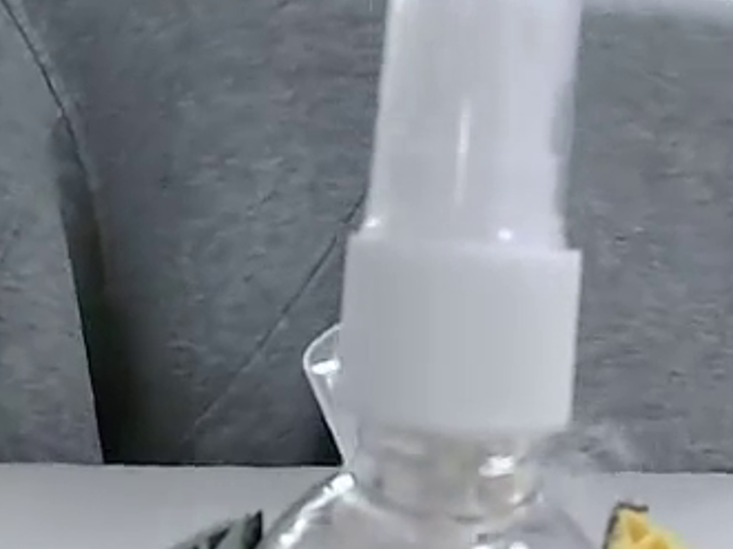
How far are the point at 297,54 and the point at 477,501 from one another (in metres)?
0.28

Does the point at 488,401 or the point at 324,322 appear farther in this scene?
the point at 324,322

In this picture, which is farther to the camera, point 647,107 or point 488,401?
point 647,107

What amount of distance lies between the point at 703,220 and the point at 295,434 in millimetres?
185

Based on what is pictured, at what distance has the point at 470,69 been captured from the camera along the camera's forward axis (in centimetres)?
9.6

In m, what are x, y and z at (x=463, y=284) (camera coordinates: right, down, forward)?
(0.009, 0.001, 0.095)

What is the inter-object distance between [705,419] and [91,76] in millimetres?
275

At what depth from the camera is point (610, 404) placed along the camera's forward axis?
15.79 inches

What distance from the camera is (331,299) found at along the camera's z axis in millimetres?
396

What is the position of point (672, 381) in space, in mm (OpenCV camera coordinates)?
(123, 43, 400)

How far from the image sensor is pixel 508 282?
9.5cm

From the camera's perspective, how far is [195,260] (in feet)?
1.28

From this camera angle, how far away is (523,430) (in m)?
0.10

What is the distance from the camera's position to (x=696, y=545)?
363mm

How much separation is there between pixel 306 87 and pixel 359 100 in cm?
2.0

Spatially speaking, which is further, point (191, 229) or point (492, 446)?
point (191, 229)

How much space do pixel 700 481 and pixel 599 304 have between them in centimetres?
8.9

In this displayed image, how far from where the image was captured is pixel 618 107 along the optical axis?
0.36 m

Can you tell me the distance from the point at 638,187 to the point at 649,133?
20 millimetres

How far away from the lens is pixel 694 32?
0.36 meters

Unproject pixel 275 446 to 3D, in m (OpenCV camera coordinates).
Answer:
(-0.039, 0.073, 0.421)
